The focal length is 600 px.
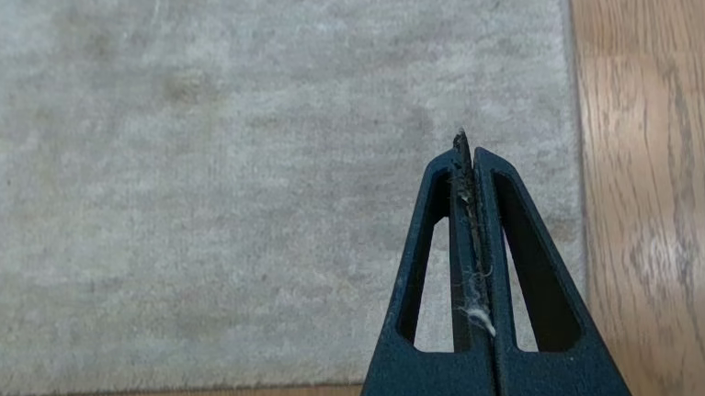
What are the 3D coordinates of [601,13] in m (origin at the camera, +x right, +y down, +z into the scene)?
(0.283, -0.209, 0.649)

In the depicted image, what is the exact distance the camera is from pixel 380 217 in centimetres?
64.3

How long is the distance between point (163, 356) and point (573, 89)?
1.726 feet

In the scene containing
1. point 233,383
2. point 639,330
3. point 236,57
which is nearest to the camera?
point 639,330

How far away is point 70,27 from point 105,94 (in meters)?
0.097

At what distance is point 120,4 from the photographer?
73.8 centimetres

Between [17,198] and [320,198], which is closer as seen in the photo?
[320,198]

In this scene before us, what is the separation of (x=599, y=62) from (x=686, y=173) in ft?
0.502

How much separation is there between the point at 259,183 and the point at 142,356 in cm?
22.3

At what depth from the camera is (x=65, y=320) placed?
0.689 metres

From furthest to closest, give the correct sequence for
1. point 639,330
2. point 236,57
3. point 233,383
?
1. point 236,57
2. point 233,383
3. point 639,330

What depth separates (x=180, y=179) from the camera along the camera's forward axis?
0.689 metres

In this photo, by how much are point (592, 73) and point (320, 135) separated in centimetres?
31.0

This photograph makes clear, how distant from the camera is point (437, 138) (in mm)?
637

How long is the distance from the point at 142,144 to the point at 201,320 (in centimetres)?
21.0

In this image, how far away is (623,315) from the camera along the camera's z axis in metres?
0.594

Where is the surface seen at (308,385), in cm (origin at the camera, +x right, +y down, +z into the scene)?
(-4.3, 19.7, 63.3)

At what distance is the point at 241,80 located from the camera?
0.696 metres

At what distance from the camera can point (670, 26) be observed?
0.632 meters

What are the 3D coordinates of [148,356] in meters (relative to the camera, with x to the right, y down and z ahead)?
(-0.214, 0.170, 0.664)

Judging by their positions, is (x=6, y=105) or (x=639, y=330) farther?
(x=6, y=105)

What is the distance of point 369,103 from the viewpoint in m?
0.666
